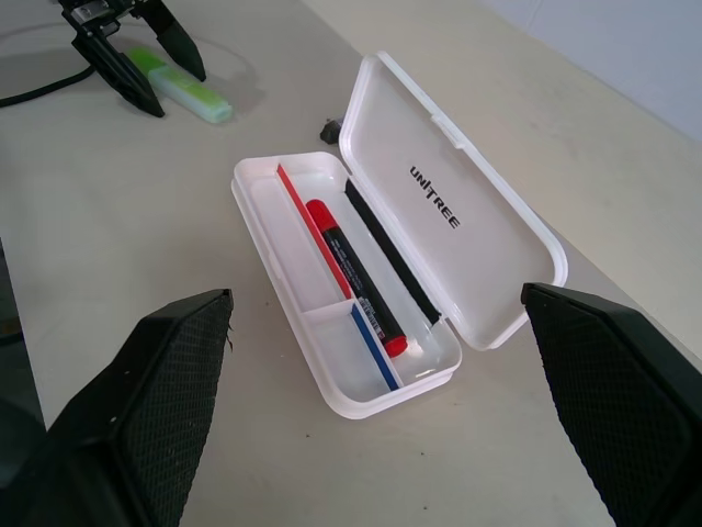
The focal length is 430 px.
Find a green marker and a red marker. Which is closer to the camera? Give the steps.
Green marker: at (187, 90), depth ≈ 36.7 cm
Red marker: at (376, 310), depth ≈ 26.7 cm
Comparison: 26.7 < 36.7
Closer: red marker
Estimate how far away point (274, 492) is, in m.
0.203
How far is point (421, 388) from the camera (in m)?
0.250
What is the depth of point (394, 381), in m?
0.244
